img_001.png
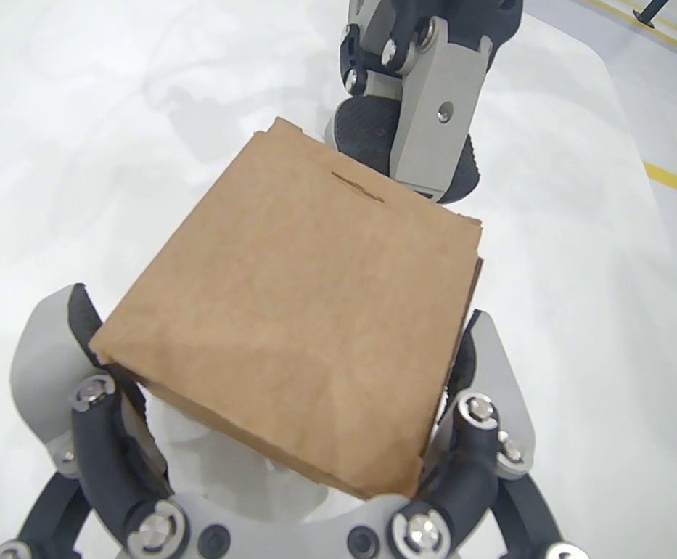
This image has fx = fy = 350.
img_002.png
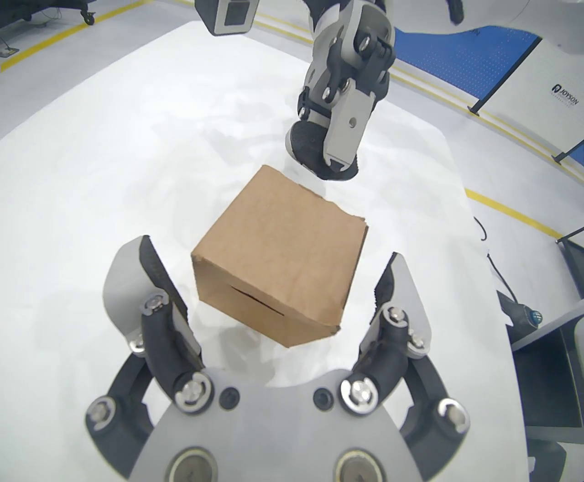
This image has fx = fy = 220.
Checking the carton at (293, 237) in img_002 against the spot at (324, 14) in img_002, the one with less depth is the carton at (293, 237) in img_002.
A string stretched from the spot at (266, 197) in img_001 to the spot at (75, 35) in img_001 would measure 24.0 cm.
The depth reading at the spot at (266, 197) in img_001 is 9.9 cm.
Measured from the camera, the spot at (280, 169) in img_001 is 10.5 cm away.
